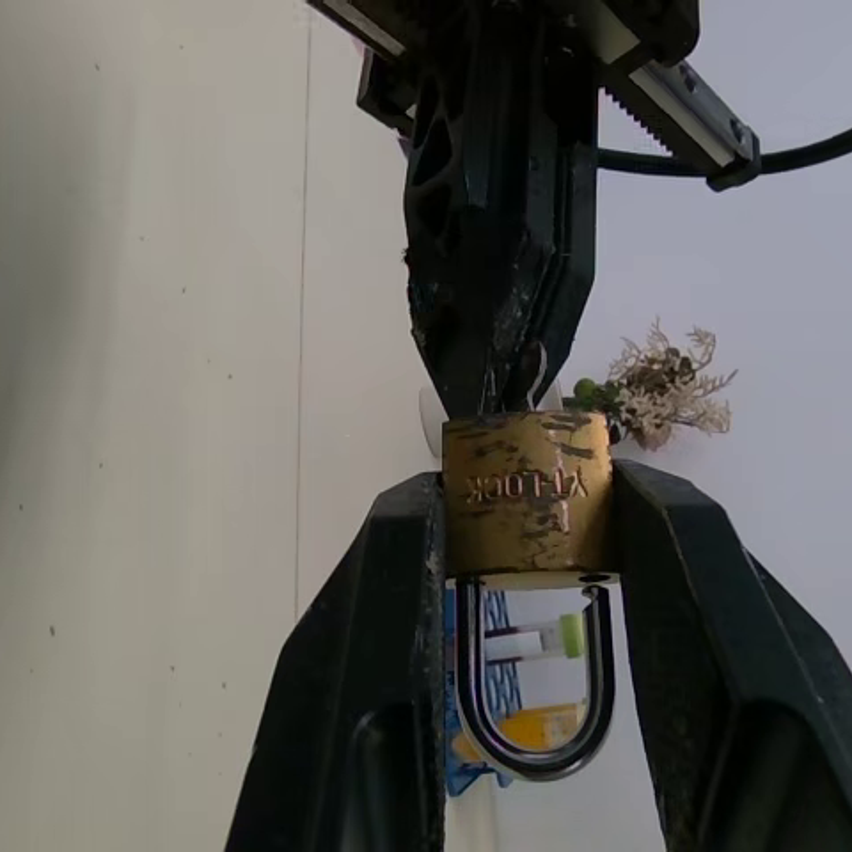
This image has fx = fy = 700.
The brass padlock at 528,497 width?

about 0.9in

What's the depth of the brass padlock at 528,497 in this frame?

about 3.7in

